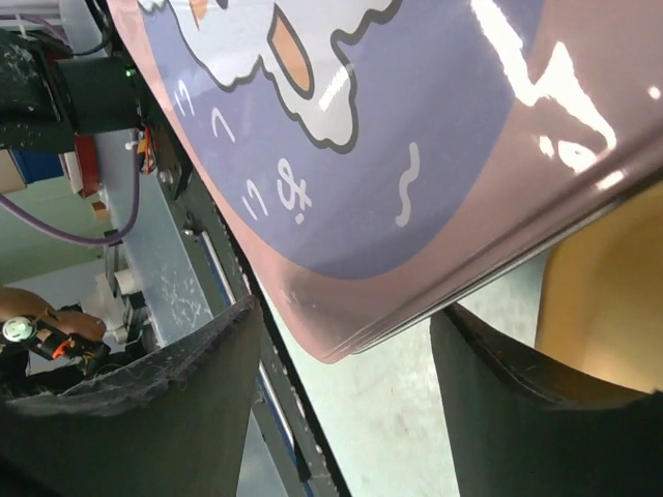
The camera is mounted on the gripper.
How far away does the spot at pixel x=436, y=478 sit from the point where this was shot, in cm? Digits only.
21.9
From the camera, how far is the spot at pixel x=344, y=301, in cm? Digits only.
12.8
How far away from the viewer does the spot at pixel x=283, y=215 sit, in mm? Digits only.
137
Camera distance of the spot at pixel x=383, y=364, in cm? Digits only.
22.7
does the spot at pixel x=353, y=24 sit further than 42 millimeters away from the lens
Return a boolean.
true
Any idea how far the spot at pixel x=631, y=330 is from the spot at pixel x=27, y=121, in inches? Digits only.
15.8
